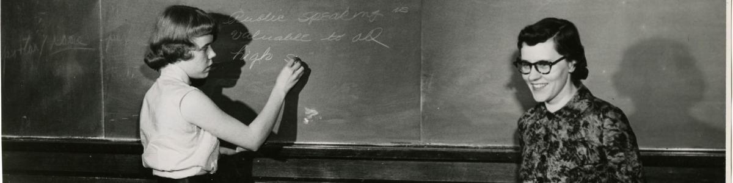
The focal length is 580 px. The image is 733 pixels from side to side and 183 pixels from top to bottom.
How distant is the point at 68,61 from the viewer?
3457 mm

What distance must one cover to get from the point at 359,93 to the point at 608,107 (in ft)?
4.77

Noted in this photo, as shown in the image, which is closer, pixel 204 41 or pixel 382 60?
pixel 204 41

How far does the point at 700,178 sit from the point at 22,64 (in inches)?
152

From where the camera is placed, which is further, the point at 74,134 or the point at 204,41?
the point at 74,134

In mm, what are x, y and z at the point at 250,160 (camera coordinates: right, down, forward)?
(-659, 391, 3328)

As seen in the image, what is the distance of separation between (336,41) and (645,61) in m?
1.60

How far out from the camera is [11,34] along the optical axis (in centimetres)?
351

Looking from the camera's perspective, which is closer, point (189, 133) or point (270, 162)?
point (189, 133)

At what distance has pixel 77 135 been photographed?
3.50 metres

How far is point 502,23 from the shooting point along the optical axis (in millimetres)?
3053

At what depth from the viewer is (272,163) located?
10.9ft

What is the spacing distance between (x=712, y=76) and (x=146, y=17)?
303cm

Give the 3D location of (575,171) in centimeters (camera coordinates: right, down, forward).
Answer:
(74, 28, 206)

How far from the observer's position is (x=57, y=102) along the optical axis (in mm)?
3492

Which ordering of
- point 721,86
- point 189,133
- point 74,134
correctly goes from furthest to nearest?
point 74,134
point 721,86
point 189,133

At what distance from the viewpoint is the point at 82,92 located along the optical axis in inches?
136

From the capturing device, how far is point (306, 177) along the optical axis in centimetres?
330

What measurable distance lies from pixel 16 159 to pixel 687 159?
12.6 feet

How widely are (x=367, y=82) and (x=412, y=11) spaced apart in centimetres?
45

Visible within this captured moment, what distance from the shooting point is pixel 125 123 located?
3430 millimetres

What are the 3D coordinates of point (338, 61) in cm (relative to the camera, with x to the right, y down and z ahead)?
(-15, -16, 319)

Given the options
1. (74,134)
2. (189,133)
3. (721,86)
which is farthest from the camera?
(74,134)
